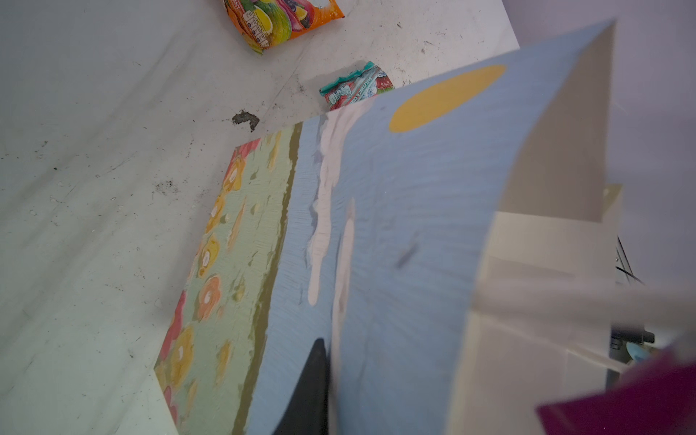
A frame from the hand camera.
hmm, the orange packet at (x=281, y=22)... left of my hand or right?

Left.

The orange packet at (x=281, y=22) — how far ahead of the fingertips along the approach axis?

32.5 centimetres.

